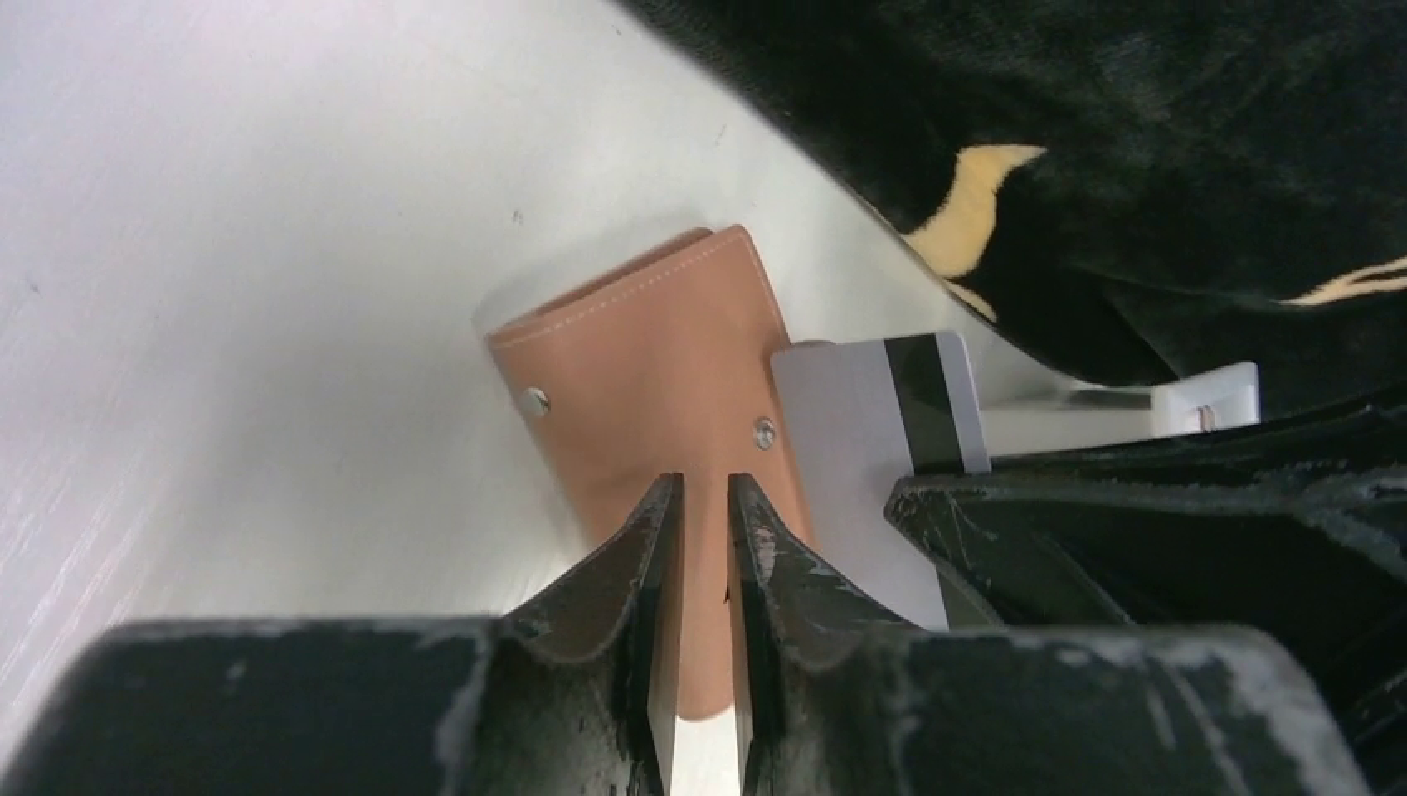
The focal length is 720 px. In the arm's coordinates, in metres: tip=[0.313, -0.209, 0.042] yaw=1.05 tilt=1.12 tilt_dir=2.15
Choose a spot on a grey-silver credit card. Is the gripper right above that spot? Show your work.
Grey-silver credit card: pixel (876, 397)
Where the gripper would land: (611, 483)
Gap right in the picture ≈ 0.038 m
Gap up in the picture ≈ 0.020 m
Picture right, in the arm's axes = (cos(yaw), sin(yaw)) = (cos(1.05), sin(1.05)) = (0.498, 0.867)
Picture up, in the arm's axes = (-sin(yaw), cos(yaw)) = (-0.867, 0.498)
Move = gap right * picture right + gap up * picture up = 0.038 * (0.498, 0.867) + 0.020 * (-0.867, 0.498) = (0.002, 0.043) m
Target = tip + move = (0.313, -0.209) + (0.002, 0.043) = (0.315, -0.166) m
Length of the move = sqrt(0.002^2 + 0.043^2) = 0.043 m
Lined up (within 0.02 m)? 0.043 >= 0.02, so no
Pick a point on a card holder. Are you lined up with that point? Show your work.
Card holder: pixel (632, 360)
Where the gripper would land: (611, 483)
Gap right in the picture ≈ -0.004 m
Gap up in the picture ≈ 0.029 m
Picture right, in the arm's axes = (cos(yaw), sin(yaw)) = (cos(1.05), sin(1.05)) = (0.498, 0.867)
Picture up, in the arm's axes = (-sin(yaw), cos(yaw)) = (-0.867, 0.498)
Move = gap right * picture right + gap up * picture up = -0.004 * (0.498, 0.867) + 0.029 * (-0.867, 0.498) = (-0.027, 0.011) m
Target = tip + move = (0.313, -0.209) + (-0.027, 0.011) = (0.286, -0.198) m
Length of the move = sqrt((-0.027)^2 + 0.011^2) = 0.029 m
Lined up (within 0.02 m)? 0.029 >= 0.02, so no
